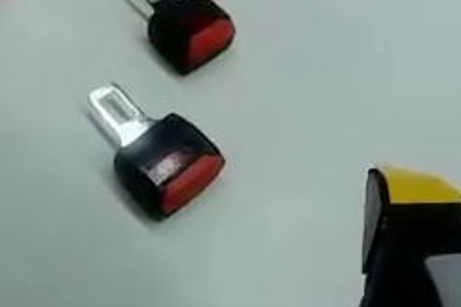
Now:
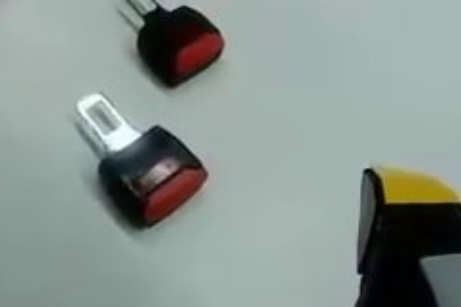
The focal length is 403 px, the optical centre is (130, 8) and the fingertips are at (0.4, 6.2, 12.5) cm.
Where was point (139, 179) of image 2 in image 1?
[156, 168]
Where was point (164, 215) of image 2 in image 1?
[181, 204]
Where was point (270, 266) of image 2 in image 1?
[287, 255]
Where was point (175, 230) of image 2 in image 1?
[192, 220]
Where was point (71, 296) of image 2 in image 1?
[87, 292]
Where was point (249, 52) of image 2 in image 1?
[258, 41]
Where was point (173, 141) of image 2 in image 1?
[189, 128]
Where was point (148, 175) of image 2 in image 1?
[165, 164]
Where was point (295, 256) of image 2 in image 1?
[311, 245]
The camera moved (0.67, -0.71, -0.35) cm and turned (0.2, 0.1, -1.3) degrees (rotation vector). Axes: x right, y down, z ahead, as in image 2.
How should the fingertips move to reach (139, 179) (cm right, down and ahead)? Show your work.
Match in image 1: (156, 168)
Lens distortion: large, but it mostly cancels out here
With the camera's turn undone = (156, 168) rotated by (-0.2, -0.1, 1.3) degrees = (152, 170)
Parallax in x = 152 − 139 = 13 px
Pixels from centre = 152 − 130 = 22 px
Depth = (focal length × move right − pixels from centre × move ahead) ÷ parallax = (403 × 0.67 − 22 × (-0.35)) ÷ 13 = (270.01 − (-7.7)) ÷ 13 = 277.71 ÷ 13 = 21.4 cm
Right of the camera ≈ 0.5 cm
Down from the camera ≈ 9.7 cm
Offset = (right, down, depth) − fingertips = (0.5, 9.7, 21.4) − (0.4, 6.2, 12.5) = (0.1, 3.5, 8.9) cm
Between the fingers? no
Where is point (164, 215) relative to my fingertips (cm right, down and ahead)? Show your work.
Match in image 1: (181, 204)
Lens distortion: too large to triangulate
Depth by eye ≈ 21.6 cm
Right of the camera ≈ 2.0 cm
Down from the camera ≈ 12.3 cm
Offset = (right, down, depth) − fingertips = (2.0, 12.3, 21.6) − (0.4, 6.2, 12.5) = (1.6, 6.1, 9.1) cm
Between the fingers? no
